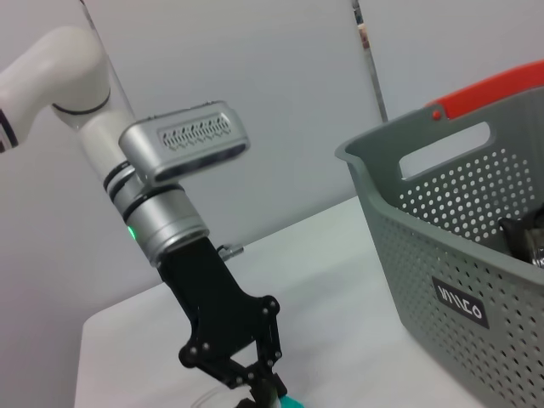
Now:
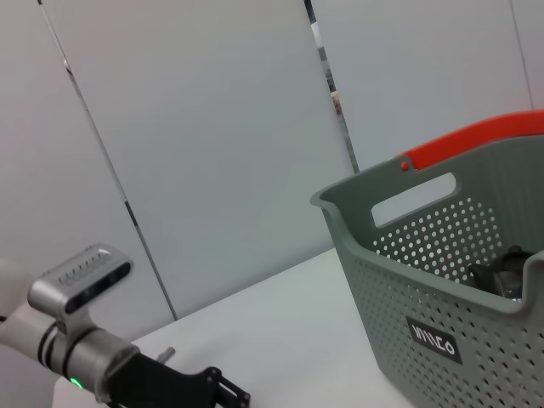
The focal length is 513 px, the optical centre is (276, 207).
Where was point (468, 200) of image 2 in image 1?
[502, 151]
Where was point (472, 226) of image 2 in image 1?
[504, 178]
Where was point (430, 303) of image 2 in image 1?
[458, 267]
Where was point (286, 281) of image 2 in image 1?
[308, 229]
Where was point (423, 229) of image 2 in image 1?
[453, 181]
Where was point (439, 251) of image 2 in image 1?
[468, 204]
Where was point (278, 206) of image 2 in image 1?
[301, 152]
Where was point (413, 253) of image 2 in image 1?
[441, 207]
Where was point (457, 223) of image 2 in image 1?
[489, 176]
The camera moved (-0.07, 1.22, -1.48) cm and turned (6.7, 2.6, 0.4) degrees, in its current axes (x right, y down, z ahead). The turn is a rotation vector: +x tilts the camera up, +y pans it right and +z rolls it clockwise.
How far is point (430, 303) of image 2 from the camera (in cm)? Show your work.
In image 1: (458, 267)
Lens distortion: small
Without the rotation = (458, 267) rotated by (-6.7, -2.6, -0.4) degrees = (436, 326)
Disparity in y = 326 - 303 = 23 px
Pixels from centre = 326 - 207 = 119 px
Depth = (focal length × move down - pixels from centre × move ahead) / disparity = (513 × 1.22 - 119 × (-1.48)) / 23 = (625.86 - (-176.12)) / 23 = 801.98 / 23 = 34.9 cm
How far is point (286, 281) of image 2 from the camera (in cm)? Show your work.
In image 1: (308, 229)
Lens distortion: small
Without the rotation = (308, 229) rotated by (-6.7, -2.6, -0.4) degrees = (285, 289)
Disparity in y = 289 - 281 = 8 px, too small to triangulate
Depth ≈ 84.1 cm
